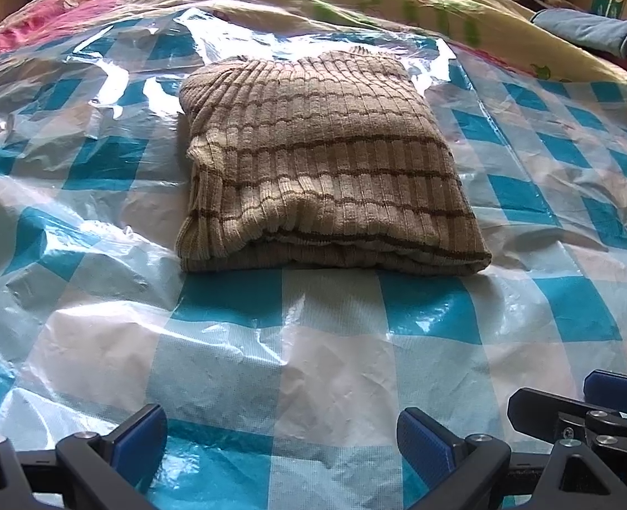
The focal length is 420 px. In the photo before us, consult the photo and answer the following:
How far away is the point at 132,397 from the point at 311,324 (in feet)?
0.302

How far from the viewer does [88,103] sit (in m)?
0.324

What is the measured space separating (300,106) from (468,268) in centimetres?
15.5

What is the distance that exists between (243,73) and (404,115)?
131 mm

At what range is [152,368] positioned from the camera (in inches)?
6.24

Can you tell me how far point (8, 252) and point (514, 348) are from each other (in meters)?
0.293

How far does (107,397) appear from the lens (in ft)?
0.477

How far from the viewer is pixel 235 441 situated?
5.93 inches

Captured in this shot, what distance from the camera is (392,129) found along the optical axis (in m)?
0.266

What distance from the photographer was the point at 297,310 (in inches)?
8.14

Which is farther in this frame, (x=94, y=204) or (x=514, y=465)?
(x=94, y=204)

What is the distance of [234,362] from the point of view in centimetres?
17.1

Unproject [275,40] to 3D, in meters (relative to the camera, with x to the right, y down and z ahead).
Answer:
(-0.044, -0.287, 0.500)

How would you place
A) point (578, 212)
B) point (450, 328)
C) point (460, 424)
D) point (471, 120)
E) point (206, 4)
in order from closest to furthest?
point (460, 424) < point (450, 328) < point (578, 212) < point (471, 120) < point (206, 4)

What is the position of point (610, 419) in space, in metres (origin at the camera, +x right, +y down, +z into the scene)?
(0.092, 0.045, 0.096)

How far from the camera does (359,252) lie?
0.241m

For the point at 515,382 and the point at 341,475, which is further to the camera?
the point at 515,382

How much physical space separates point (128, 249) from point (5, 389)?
113 mm

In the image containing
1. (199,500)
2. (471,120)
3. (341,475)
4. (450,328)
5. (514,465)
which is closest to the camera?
(514,465)

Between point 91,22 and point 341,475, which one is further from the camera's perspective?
point 91,22

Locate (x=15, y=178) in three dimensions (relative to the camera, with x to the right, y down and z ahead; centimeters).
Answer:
(-22.5, -6.8, 25.8)

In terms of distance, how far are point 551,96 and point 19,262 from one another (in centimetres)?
64.3

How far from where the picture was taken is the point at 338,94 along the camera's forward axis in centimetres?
29.1
